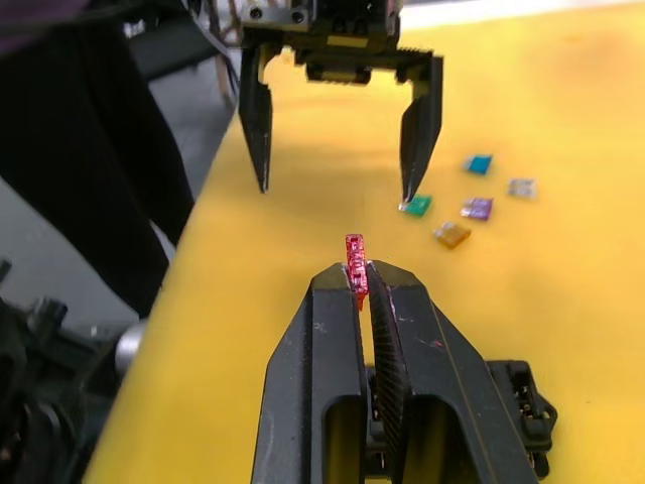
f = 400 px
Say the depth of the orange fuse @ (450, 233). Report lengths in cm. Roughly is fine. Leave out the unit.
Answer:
26
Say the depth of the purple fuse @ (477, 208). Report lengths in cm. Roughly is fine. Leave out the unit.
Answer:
27
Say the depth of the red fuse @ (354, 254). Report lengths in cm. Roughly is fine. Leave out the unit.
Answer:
10
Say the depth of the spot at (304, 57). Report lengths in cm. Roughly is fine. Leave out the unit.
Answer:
21
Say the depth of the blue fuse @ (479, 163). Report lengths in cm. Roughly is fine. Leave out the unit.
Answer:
30
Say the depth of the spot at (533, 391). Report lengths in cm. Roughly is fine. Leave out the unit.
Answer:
16
